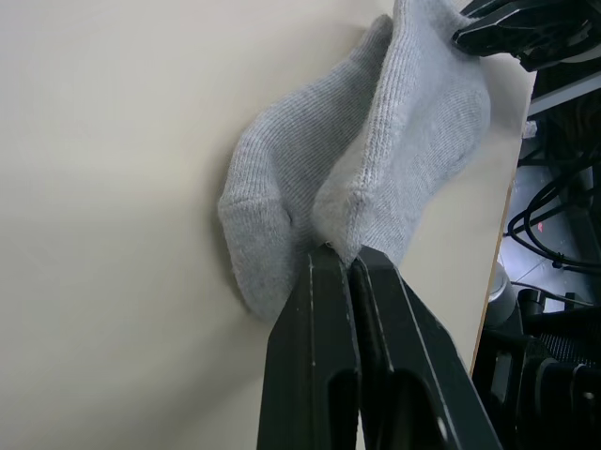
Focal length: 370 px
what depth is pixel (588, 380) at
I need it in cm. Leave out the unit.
27
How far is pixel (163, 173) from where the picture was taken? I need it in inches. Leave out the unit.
4
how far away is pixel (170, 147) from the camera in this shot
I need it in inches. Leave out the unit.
4
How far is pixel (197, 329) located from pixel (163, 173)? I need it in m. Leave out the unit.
0.04
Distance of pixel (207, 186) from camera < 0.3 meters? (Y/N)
Y.
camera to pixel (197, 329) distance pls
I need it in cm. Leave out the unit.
9
